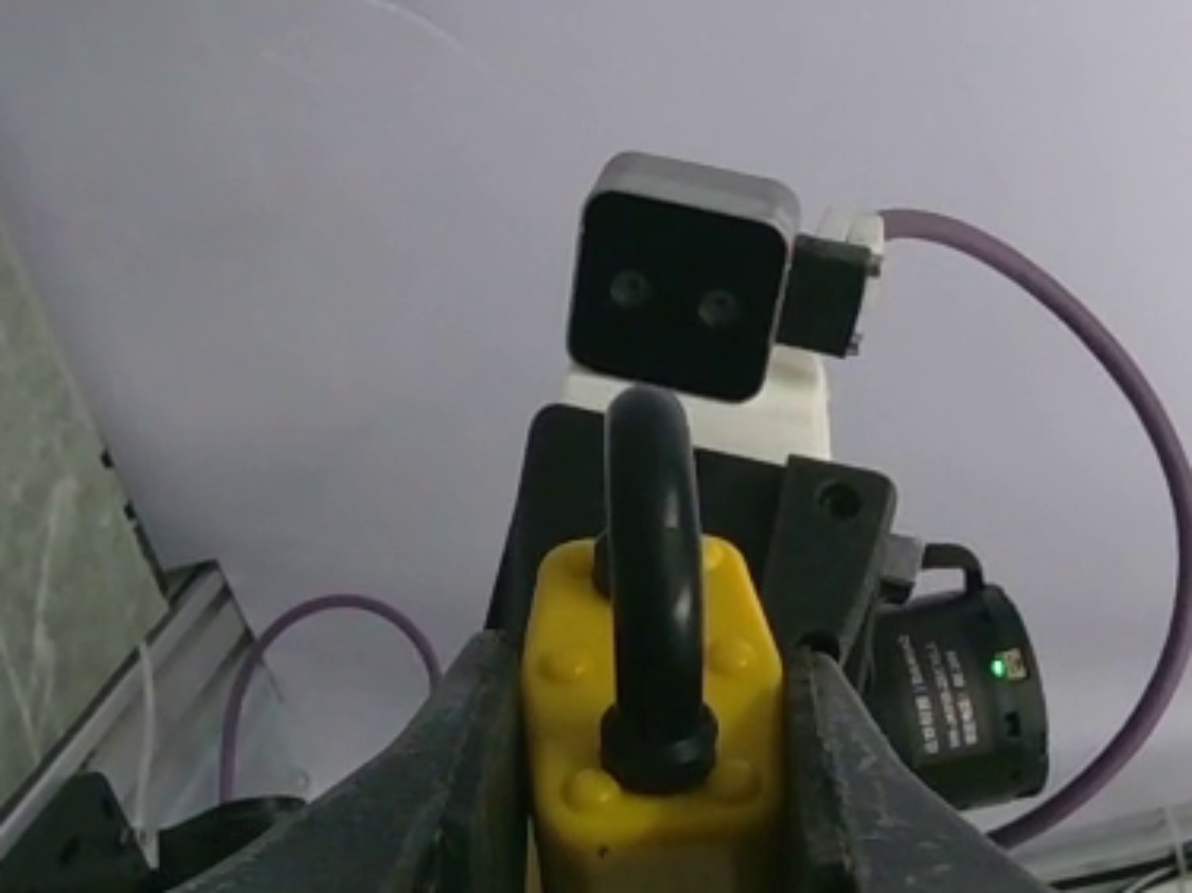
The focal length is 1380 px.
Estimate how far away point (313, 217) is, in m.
0.684
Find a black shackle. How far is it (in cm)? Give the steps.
Position in the image: (653, 583)
Edges: (653, 385), (660, 792)
Size in pixels = √((660 - 653)² + (792 - 385)²) = 407 px
True size ≈ 3.7 cm
Depth = focal length × true size / size in pixels = 1380 × 3.7 / 407 = 12.5 cm
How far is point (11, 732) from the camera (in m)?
0.545
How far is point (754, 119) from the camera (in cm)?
67.1
